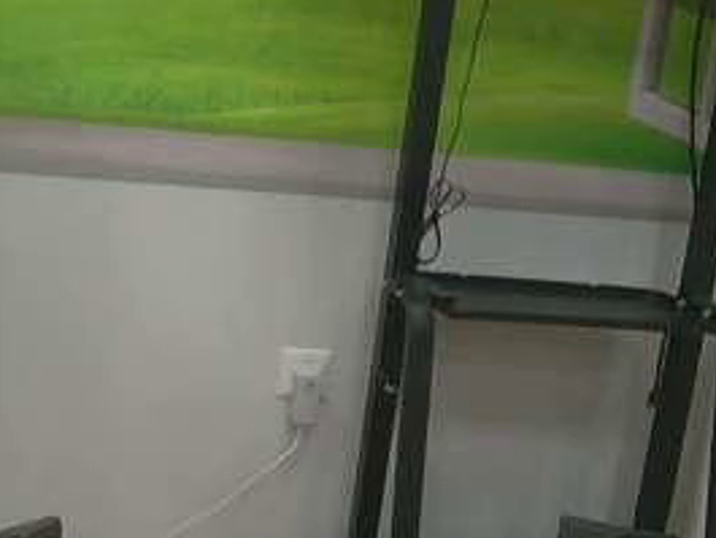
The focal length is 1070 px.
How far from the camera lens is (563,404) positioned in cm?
192.7

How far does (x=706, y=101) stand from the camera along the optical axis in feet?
6.142

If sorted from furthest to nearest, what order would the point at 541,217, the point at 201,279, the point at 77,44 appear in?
the point at 541,217
the point at 201,279
the point at 77,44

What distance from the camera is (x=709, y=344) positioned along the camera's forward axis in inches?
73.68

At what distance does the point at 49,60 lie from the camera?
1533 millimetres

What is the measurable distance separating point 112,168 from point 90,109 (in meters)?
0.095

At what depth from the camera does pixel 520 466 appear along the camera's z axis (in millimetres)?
1928

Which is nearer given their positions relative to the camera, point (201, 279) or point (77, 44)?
point (77, 44)

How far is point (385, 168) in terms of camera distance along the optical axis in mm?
1727

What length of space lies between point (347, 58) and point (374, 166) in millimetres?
177

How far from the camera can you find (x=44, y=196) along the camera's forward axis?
1.571 metres

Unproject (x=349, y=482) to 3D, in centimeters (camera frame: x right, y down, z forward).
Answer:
(-1.6, 36.9, 183.3)

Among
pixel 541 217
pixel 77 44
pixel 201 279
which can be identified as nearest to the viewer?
pixel 77 44

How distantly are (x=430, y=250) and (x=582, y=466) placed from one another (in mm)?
516

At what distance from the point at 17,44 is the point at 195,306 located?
1.585 feet

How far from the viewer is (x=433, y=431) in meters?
1.859

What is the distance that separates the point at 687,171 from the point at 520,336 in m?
0.407

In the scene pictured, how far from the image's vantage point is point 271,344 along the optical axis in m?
1.734

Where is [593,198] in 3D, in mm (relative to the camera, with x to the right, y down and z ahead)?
(395, -118, 1854)

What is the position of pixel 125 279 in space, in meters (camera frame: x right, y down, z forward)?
(-0.363, 0.018, 1.638)

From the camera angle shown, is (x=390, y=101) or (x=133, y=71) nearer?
(x=133, y=71)

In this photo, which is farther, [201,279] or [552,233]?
[552,233]

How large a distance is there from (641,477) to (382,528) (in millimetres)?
456
